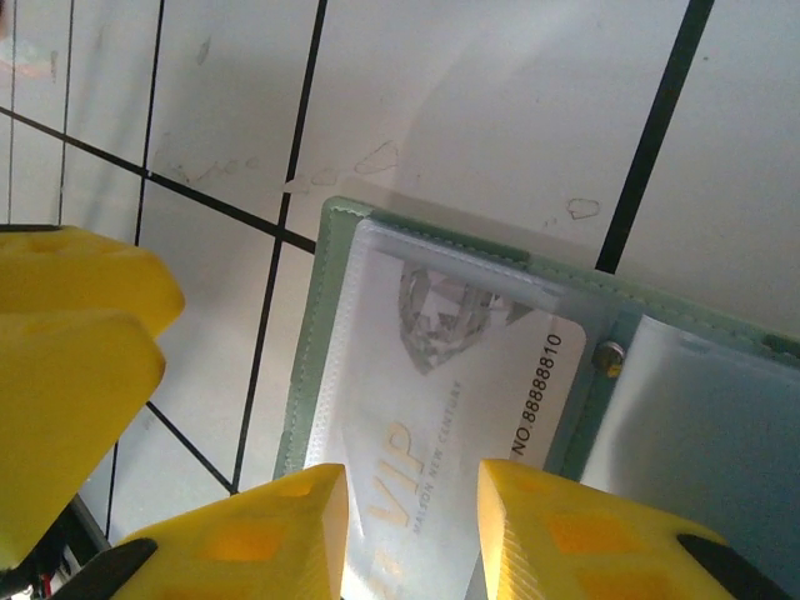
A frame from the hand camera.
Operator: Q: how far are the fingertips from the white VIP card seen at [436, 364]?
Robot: approx. 2.6 cm
